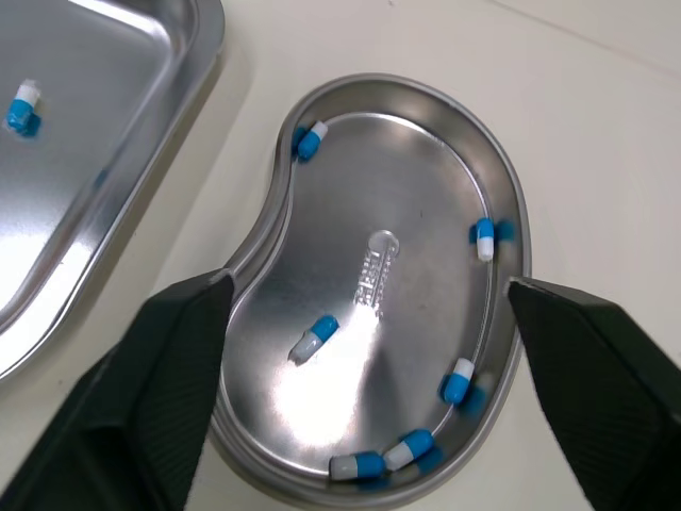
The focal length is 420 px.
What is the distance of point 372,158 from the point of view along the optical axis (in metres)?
0.211

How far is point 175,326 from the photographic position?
0.067 metres

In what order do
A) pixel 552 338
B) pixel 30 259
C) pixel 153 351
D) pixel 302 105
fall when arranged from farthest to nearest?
pixel 302 105 → pixel 30 259 → pixel 552 338 → pixel 153 351

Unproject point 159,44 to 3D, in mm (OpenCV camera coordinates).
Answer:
(-91, -107, 205)

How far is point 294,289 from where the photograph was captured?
17.4 centimetres

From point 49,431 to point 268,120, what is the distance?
180mm

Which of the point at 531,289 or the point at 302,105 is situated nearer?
the point at 531,289

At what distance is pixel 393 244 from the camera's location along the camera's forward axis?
19.8 cm

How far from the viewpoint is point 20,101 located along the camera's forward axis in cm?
17.3

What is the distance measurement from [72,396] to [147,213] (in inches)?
5.04

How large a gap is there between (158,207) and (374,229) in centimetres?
9.6

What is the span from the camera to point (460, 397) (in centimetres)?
16.7

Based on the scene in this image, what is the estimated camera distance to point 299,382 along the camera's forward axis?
16.2 centimetres

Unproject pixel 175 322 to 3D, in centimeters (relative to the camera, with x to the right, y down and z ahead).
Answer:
(-2.7, 1.0, 6.7)

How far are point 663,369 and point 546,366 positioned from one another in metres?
0.025

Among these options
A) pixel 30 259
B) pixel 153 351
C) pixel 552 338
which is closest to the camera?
pixel 153 351

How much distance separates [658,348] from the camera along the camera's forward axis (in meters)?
0.064

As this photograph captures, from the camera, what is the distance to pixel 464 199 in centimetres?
21.1

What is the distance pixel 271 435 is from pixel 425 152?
0.506ft

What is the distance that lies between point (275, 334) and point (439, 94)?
14.6 centimetres

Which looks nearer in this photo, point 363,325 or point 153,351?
point 153,351

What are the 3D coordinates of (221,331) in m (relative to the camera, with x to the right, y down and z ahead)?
(-0.026, 0.016, 0.090)

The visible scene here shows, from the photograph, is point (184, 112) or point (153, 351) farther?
point (184, 112)
